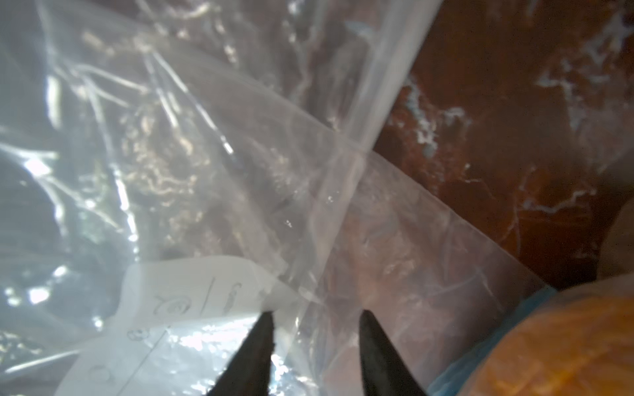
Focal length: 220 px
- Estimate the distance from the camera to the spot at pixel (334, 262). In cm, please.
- Roughly 10 cm.
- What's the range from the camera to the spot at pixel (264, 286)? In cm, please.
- Roughly 10 cm.
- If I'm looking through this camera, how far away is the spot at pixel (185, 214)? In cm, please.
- Roughly 9 cm.
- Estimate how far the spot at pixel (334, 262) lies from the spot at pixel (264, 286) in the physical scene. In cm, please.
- Roughly 3 cm.
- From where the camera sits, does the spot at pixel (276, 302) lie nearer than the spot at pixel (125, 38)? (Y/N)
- N.
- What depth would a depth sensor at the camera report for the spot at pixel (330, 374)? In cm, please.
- Roughly 13 cm.
